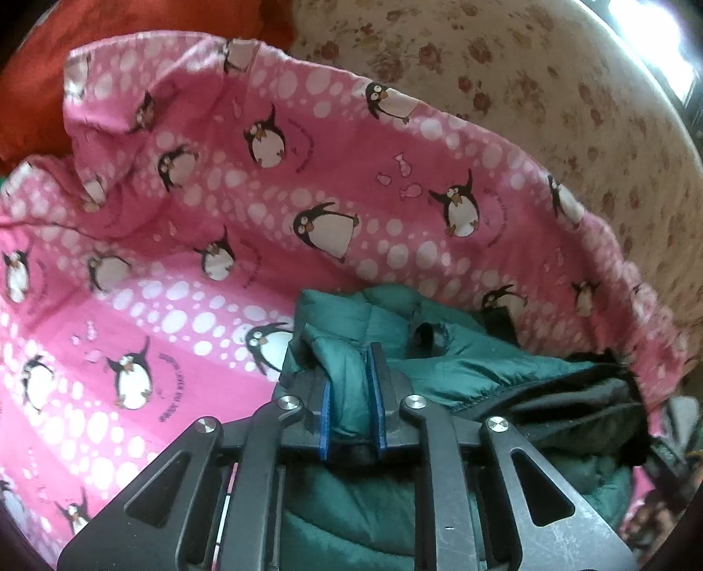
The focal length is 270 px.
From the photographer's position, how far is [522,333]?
0.246m

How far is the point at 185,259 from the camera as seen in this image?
0.743 ft

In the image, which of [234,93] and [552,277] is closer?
[234,93]

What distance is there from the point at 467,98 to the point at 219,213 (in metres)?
0.267

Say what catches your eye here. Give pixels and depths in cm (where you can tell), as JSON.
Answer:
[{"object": "pink penguin sheet", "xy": [176, 198], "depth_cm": 21.8}, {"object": "green quilted jacket", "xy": [462, 352]}]

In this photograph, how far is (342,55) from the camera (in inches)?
8.10

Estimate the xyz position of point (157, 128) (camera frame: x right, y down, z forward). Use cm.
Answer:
(-17.5, -14.6, 17.0)

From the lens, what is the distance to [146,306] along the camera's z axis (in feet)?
0.605

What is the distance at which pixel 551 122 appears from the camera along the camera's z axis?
0.182 m

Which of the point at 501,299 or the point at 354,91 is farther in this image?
the point at 501,299

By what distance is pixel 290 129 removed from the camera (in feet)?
0.648

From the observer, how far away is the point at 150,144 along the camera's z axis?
17.5 centimetres

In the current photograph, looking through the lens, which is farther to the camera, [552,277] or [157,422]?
[552,277]

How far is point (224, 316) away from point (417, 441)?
188 mm

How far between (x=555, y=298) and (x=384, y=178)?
217 millimetres

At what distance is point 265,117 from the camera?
19.3 cm

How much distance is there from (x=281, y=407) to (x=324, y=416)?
0.043 feet

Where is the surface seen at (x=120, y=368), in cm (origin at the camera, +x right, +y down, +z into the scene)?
(-17.2, 6.1, 14.5)
